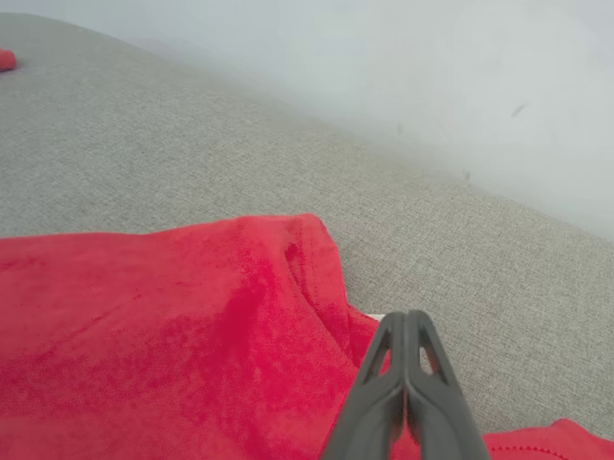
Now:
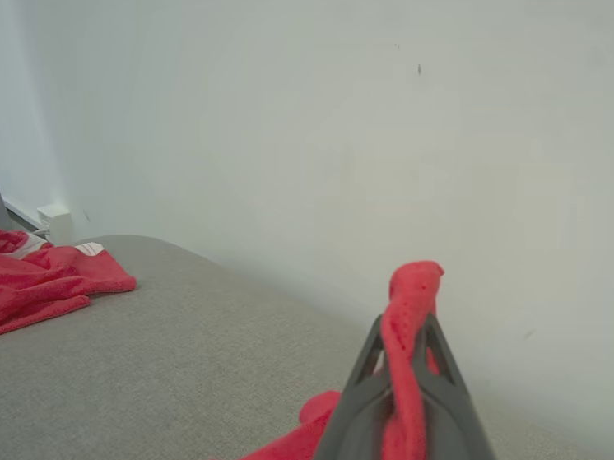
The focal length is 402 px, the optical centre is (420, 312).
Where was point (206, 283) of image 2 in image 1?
[110, 56]
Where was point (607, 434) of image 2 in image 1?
[601, 229]
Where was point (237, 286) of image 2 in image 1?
[151, 58]
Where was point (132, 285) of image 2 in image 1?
[11, 61]
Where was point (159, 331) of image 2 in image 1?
[54, 110]
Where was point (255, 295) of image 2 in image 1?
[176, 67]
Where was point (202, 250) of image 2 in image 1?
[108, 37]
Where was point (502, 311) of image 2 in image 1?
[493, 83]
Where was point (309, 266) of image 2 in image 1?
[245, 42]
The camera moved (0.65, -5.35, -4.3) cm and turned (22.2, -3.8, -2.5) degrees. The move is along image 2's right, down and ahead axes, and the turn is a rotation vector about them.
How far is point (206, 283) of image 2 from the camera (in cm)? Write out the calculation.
Same point in image 1: (110, 56)
Lens distortion: too large to triangulate
Estimated depth ≈ 45.4 cm
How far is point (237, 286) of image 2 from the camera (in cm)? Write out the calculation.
Same point in image 1: (151, 58)
Lens distortion: too large to triangulate
Estimated depth ≈ 45.7 cm
